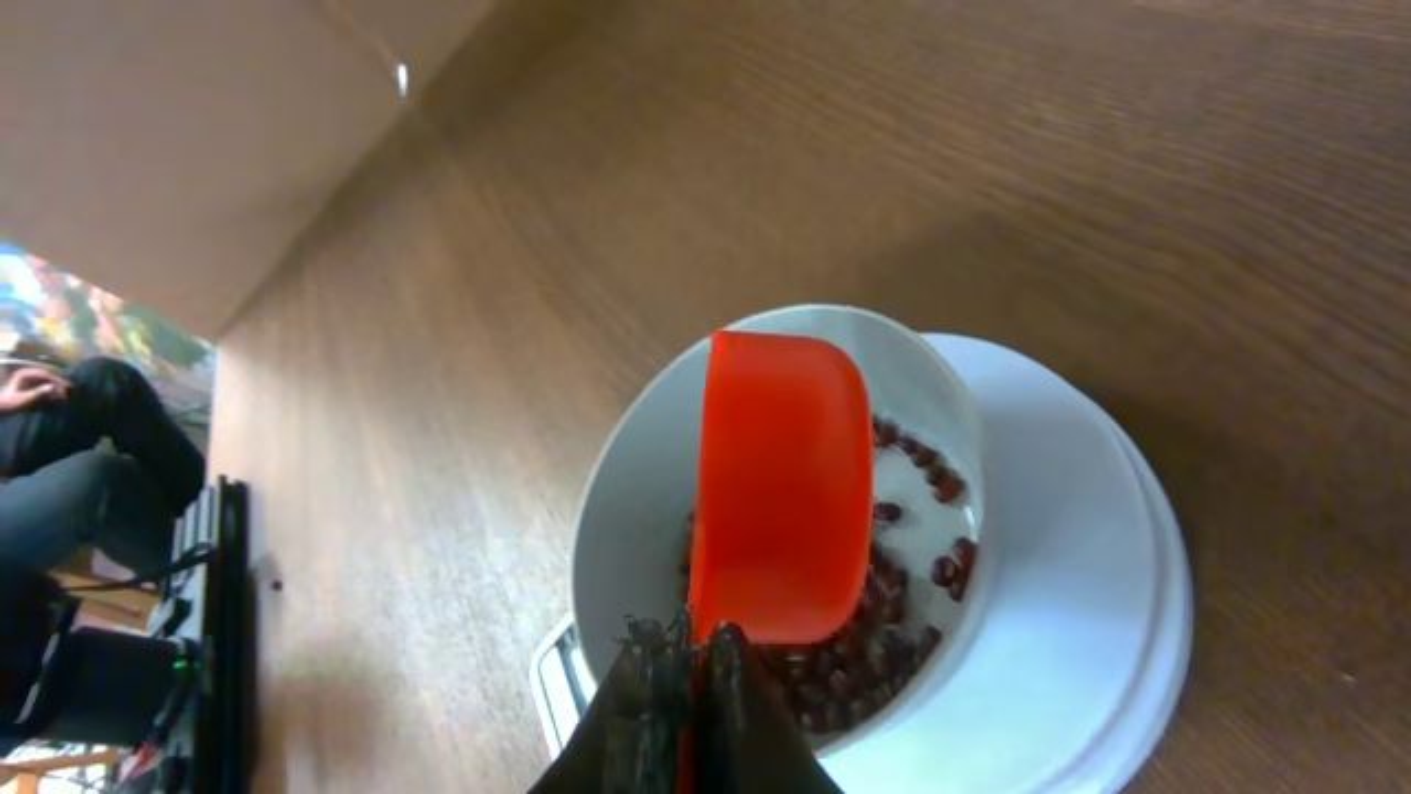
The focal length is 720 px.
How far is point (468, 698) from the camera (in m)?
0.332
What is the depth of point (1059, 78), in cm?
29.3
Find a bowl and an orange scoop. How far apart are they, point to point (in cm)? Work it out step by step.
Bowl: at (640, 495), depth ≈ 22.3 cm
Orange scoop: at (785, 426), depth ≈ 11.2 cm
Gap across the image ≈ 4.1 cm
Depth gap = 22.3 − 11.2 = 11.1 cm
Total distance = √(gap across the image² + depth gap²) = √(4.1² + 11.1²) = 11.8 cm
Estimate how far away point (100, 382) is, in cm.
166.4
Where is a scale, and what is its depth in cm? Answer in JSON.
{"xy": [1046, 717], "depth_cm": 16.5}
